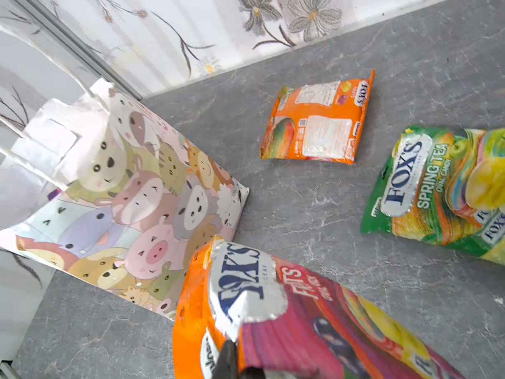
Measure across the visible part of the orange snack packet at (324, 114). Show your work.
Real size: about 14.3 cm
Edges: (272, 111), (364, 117)
Apparent size = sqrt((364 - 272)^2 + (117 - 111)^2) = 92 px
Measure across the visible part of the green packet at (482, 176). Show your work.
Real size: about 11.7 cm
Edges: (463, 251), (495, 129)
Apparent size = sqrt((495 - 463)^2 + (251 - 129)^2) = 126 px
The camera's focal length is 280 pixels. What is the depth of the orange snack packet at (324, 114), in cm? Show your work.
Distance = focal length * real size / apparent size = 280 * 14.3 / 92 = 43.5 cm
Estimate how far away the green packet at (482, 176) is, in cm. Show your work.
Distance = focal length * real size / apparent size = 280 * 11.7 / 126 = 26.0 cm
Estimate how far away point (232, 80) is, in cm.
63.1
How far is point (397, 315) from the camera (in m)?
0.285
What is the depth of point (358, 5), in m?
0.497
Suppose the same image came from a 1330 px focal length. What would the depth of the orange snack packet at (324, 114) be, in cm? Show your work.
Distance = focal length * real size / apparent size = 1330 * 14.3 / 92 = 206.7 cm
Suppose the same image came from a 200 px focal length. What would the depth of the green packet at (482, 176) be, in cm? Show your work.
Distance = focal length * real size / apparent size = 200 * 11.7 / 126 = 18.6 cm
